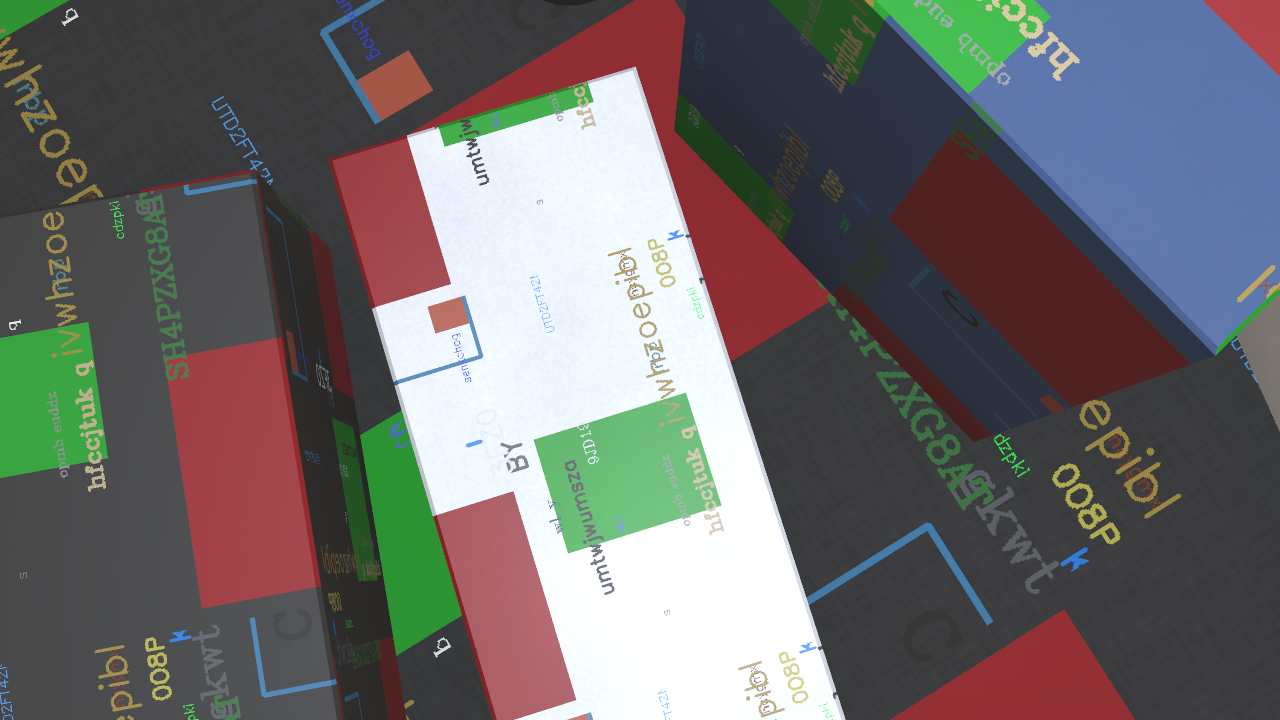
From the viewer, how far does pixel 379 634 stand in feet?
1.120

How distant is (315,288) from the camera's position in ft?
1.119

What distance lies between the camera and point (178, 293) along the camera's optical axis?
0.964 feet

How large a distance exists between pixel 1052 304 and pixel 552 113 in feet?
0.332

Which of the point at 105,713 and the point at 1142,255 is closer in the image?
the point at 1142,255

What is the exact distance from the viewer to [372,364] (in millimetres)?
368

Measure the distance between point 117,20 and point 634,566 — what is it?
0.637 feet

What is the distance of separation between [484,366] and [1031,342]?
0.098 meters

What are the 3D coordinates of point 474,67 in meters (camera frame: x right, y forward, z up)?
(-0.039, 0.377, 0.070)

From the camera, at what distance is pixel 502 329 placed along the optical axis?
292 mm

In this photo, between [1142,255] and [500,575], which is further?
[500,575]

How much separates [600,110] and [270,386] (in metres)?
0.080

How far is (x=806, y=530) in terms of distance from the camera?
0.364 metres

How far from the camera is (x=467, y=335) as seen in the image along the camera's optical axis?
0.292 metres

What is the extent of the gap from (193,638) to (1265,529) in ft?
0.779

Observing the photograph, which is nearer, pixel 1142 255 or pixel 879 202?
pixel 1142 255

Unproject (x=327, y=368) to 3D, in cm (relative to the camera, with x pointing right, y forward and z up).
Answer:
(-6.6, 33.8, -0.2)

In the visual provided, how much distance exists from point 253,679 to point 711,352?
4.00 inches

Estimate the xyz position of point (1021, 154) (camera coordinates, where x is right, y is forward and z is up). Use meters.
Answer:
(0.052, 0.217, 0.028)

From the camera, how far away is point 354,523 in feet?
1.101

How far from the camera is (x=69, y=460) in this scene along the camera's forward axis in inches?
11.41
